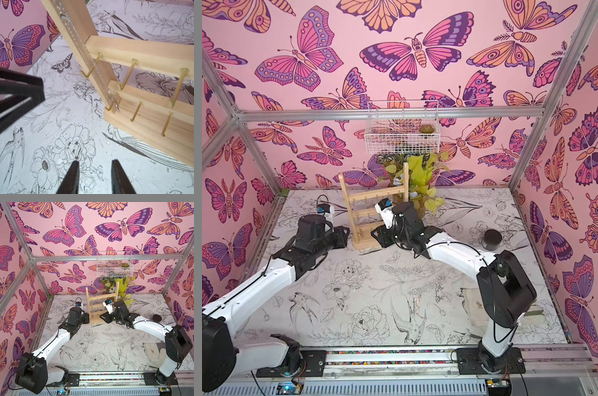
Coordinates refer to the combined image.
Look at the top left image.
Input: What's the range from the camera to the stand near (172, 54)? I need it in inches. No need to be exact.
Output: Its depth is about 4 in.
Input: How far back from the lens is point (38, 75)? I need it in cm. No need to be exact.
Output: Looks like 46 cm.
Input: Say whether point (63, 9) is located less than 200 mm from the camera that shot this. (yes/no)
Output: Yes
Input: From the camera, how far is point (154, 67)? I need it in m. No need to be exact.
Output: 0.12 m, roughly.
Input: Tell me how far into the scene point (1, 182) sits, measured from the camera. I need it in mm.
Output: That's 333 mm.
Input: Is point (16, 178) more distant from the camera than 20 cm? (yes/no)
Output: Yes
